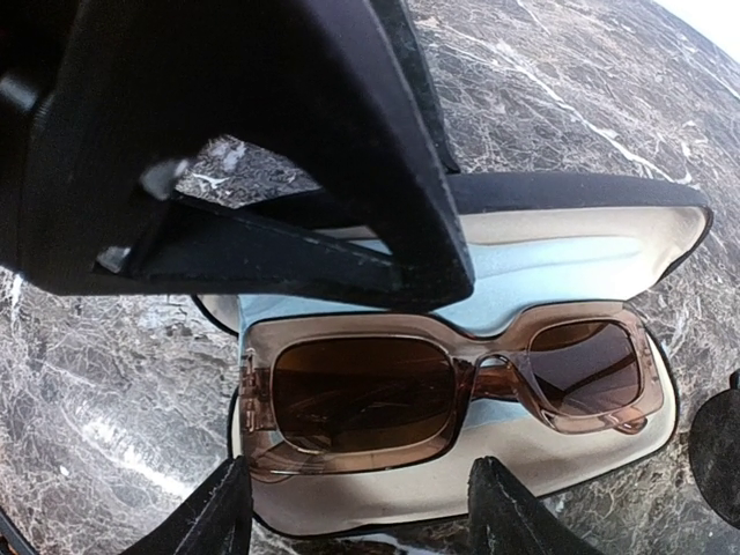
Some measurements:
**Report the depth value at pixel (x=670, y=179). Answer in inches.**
7 inches

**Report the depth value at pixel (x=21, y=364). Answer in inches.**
5 inches

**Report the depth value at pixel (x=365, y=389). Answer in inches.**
4 inches

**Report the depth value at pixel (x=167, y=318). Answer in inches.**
6 inches

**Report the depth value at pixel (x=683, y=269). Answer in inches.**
6 inches

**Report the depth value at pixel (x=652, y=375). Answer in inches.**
4 inches

